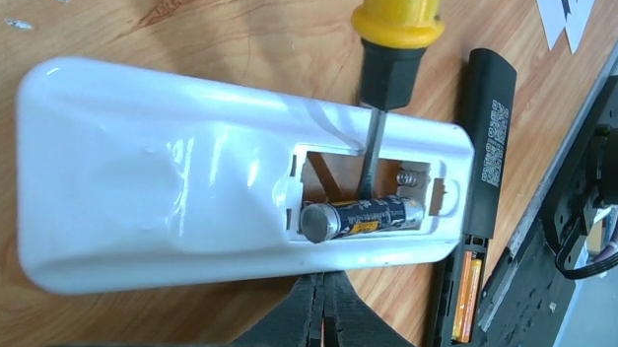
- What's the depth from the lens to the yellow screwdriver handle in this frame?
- 3.1 inches.
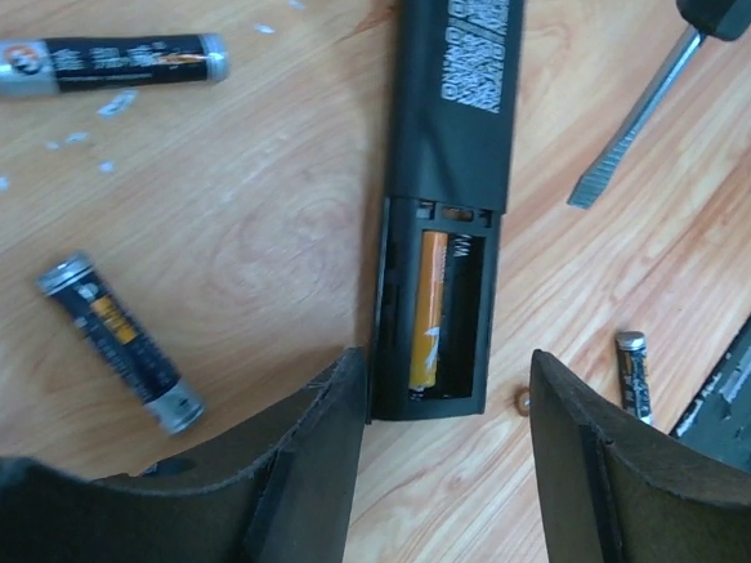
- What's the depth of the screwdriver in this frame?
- 3.6 inches.
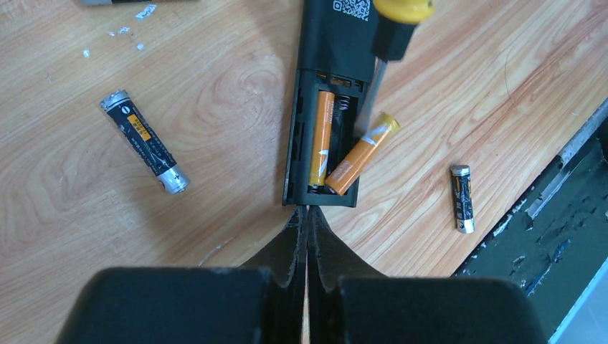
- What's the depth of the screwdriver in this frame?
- 4.0 inches.
